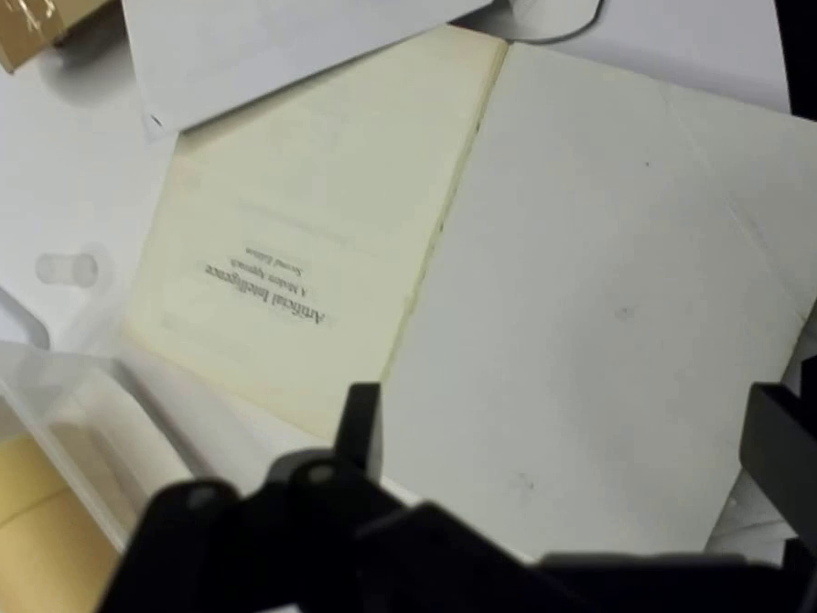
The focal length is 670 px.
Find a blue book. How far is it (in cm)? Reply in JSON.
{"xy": [621, 228], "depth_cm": 32.4}
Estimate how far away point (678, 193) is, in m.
0.316
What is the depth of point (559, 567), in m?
0.095
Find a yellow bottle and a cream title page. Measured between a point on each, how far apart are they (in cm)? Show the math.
Yellow bottle: pixel (36, 539), depth ≈ 39.7 cm
Cream title page: pixel (283, 228), depth ≈ 39.2 cm
Gap in the image plane ≈ 23.5 cm
Depth gap = 39.7 - 39.2 = 0.5 cm
Total distance = sqrt(gap in the image plane^2 + depth gap^2) = sqrt(23.5^2 + 0.5^2) = 23.5 cm
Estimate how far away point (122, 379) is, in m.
0.486
